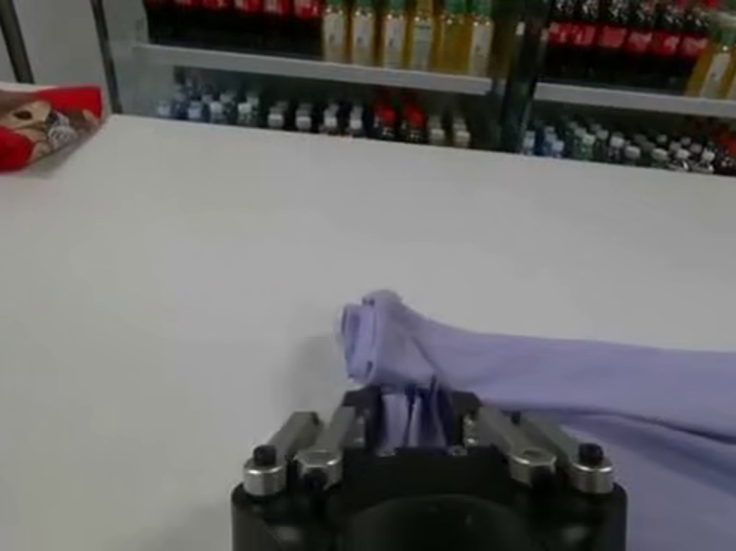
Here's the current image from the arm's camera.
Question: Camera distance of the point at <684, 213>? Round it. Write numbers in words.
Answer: Forty-five centimetres

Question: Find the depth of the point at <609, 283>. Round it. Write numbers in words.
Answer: Thirty-four centimetres

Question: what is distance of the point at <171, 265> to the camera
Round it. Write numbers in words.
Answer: Thirty-two centimetres

